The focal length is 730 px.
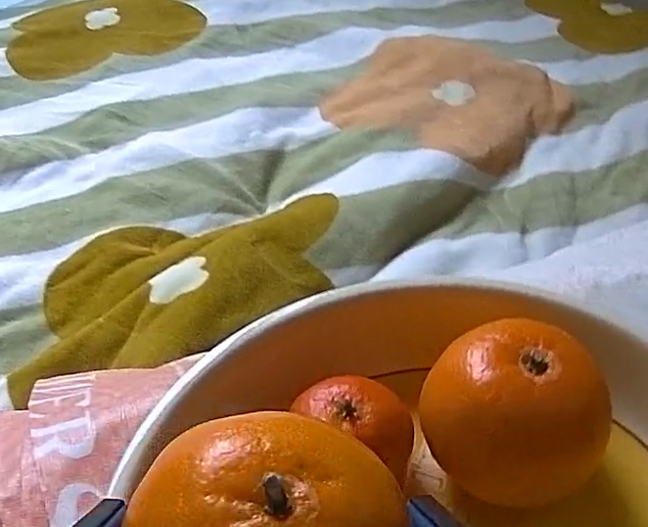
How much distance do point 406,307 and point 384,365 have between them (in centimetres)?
2.1

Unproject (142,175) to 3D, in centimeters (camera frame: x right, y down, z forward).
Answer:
(-17.1, -8.5, 67.8)

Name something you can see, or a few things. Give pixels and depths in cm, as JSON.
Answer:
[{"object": "pink mat", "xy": [49, 452], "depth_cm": 21.9}]

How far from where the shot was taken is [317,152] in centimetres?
71.2

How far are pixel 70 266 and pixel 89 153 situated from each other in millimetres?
168

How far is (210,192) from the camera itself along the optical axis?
665 millimetres

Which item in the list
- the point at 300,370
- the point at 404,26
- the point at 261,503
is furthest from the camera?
the point at 404,26

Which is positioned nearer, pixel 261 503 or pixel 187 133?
pixel 261 503

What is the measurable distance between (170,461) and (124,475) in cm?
6.0

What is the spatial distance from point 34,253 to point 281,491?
0.548 meters

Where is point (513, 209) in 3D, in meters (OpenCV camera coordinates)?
(0.176, -0.052, 0.662)

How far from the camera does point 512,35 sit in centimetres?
93.7

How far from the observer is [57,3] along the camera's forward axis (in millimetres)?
979

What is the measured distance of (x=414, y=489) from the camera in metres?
0.211

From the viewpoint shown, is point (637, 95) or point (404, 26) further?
point (404, 26)

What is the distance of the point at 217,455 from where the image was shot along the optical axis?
0.124 metres

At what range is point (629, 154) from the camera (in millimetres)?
732

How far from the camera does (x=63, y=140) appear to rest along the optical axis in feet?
2.376
